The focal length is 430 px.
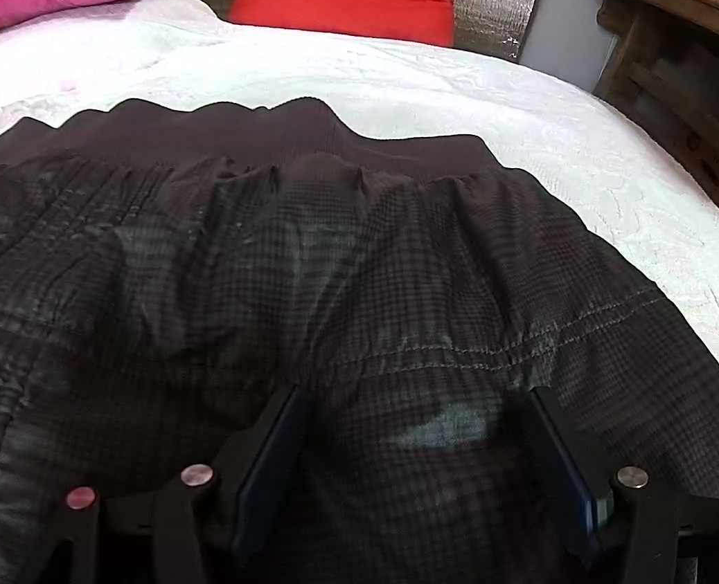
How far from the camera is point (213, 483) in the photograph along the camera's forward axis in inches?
2.98

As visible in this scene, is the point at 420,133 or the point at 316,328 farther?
the point at 420,133

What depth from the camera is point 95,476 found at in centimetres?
8.5

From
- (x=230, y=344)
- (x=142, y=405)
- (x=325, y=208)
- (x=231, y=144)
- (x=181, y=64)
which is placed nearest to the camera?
(x=142, y=405)

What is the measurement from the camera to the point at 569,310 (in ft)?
0.47

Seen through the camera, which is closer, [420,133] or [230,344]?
[230,344]

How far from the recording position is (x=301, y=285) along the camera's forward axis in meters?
0.14

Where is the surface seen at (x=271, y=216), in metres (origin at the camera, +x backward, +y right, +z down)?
(-0.154, -0.033, -0.028)

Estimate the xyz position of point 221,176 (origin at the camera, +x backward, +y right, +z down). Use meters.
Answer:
(-0.169, -0.059, -0.048)

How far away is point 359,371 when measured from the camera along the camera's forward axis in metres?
0.13

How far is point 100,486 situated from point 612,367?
0.526 ft

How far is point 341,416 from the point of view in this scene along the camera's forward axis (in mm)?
124

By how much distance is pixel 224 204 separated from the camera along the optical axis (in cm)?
15.7

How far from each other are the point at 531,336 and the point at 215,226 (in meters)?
0.12

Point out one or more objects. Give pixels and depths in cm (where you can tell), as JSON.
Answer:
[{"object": "ribbed hem band", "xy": [237, 132]}, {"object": "dark checked garment", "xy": [278, 277], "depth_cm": 14.2}]

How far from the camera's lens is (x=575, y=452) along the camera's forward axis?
3.21 inches

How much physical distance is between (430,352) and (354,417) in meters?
0.03

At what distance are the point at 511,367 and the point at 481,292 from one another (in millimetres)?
31
